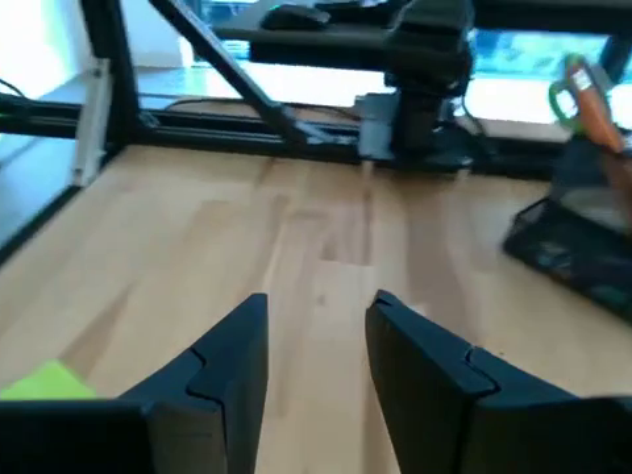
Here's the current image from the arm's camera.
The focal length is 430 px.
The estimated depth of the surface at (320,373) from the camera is 0.287 meters.
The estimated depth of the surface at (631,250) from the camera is 0.363 meters.
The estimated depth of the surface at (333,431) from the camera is 0.256 meters.
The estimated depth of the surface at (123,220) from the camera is 0.408 meters.
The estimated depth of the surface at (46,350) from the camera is 0.285 meters.
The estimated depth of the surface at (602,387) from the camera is 0.293 meters.
